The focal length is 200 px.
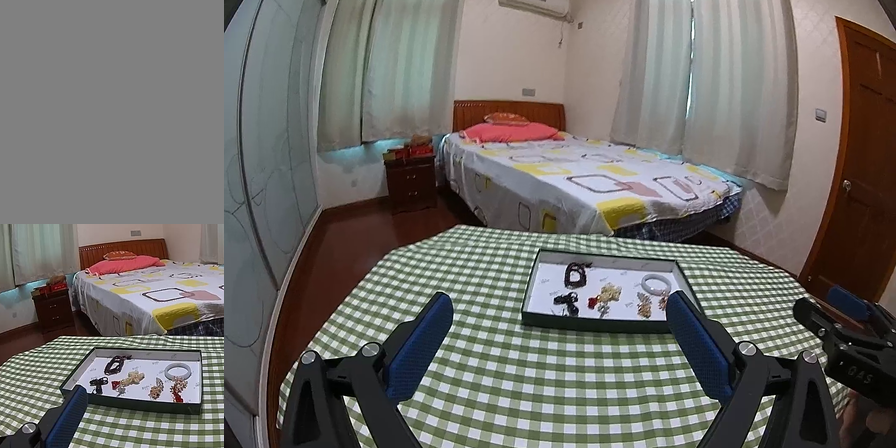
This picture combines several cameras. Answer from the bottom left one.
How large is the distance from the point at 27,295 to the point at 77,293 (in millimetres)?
743

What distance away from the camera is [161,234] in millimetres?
2802

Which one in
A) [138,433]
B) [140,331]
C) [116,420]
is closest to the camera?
[138,433]

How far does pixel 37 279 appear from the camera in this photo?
2.377m

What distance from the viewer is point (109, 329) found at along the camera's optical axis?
52.56 inches

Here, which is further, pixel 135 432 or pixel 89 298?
pixel 89 298

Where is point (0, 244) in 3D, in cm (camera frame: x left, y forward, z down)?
(149.8, 203.5, -112.0)

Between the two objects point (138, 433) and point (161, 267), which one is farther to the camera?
point (161, 267)

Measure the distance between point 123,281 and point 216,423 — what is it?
1.361 metres

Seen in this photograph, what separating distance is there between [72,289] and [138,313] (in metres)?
1.921

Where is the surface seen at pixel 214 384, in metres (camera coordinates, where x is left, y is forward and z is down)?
(-0.240, 0.415, 0.117)

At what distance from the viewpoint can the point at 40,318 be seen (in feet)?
7.567

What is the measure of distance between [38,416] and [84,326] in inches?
78.66

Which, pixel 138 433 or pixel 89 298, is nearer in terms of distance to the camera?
pixel 138 433

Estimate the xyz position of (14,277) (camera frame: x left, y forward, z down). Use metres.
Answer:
(1.273, 2.234, -0.712)

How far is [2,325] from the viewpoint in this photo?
2.496 metres

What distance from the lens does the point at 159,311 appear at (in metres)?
0.753

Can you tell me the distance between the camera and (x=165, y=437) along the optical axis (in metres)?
0.318

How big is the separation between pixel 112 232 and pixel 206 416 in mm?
2807

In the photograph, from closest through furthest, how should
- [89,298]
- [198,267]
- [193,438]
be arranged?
[193,438], [89,298], [198,267]

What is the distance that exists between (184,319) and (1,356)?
2021 mm

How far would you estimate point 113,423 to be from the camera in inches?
14.93

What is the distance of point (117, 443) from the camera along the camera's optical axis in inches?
13.00
